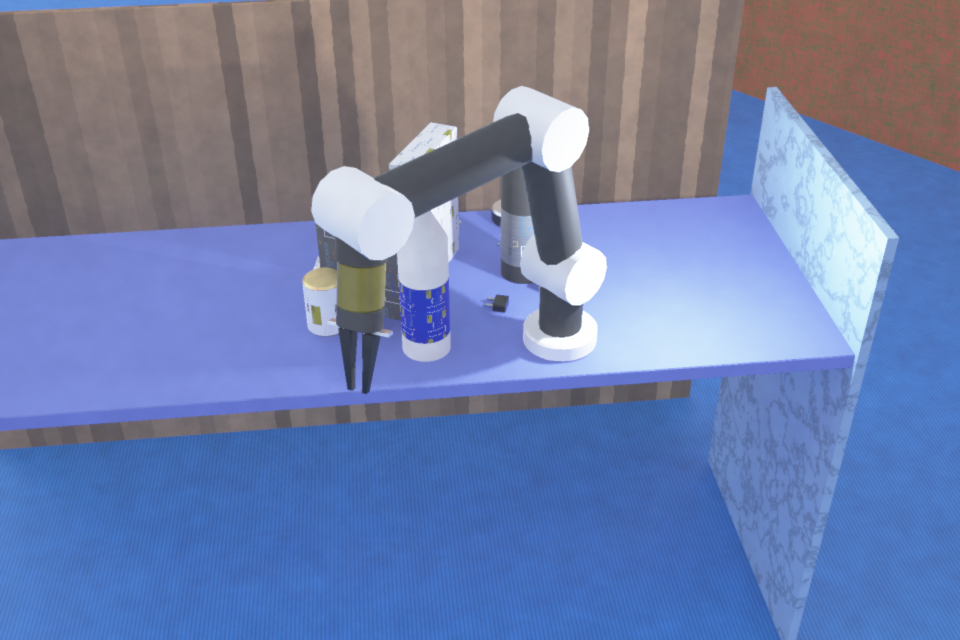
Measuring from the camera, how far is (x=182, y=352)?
197.7 cm

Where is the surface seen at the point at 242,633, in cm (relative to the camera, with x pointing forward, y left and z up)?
(247.6, 54.2, -71.5)

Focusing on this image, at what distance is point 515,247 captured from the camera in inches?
82.91

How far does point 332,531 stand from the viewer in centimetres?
273.0

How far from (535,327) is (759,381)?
2.456 ft

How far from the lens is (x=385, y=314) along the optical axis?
2058mm

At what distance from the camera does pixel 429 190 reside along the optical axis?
5.182ft

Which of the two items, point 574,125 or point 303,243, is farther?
point 303,243

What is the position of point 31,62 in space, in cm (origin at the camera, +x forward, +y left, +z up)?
(237.1, 98.0, 56.2)

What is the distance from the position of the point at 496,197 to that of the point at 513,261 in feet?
1.964

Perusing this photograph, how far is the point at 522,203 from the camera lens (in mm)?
2046

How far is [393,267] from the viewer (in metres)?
1.986

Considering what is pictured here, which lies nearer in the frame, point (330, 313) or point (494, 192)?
point (330, 313)

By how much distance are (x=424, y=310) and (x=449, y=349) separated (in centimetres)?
12.1

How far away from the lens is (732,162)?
433.3cm

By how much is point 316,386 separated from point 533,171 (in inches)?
21.26
